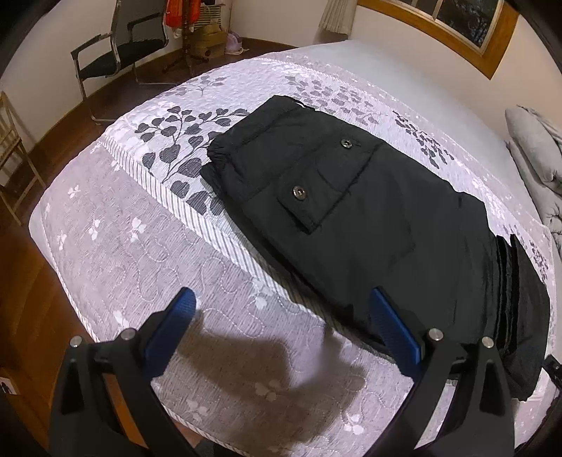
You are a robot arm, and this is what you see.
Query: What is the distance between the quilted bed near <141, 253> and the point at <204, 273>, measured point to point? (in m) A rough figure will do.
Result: 0.06 meters
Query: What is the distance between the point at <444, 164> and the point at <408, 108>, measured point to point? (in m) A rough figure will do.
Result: 0.25 meters
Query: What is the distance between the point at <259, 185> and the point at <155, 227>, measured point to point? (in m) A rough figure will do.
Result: 0.10 meters
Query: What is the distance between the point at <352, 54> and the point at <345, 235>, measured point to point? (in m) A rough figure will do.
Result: 1.01 meters
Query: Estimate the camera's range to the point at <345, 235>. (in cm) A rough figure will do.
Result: 16 centimeters
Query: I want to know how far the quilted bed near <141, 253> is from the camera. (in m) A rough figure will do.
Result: 0.16 meters
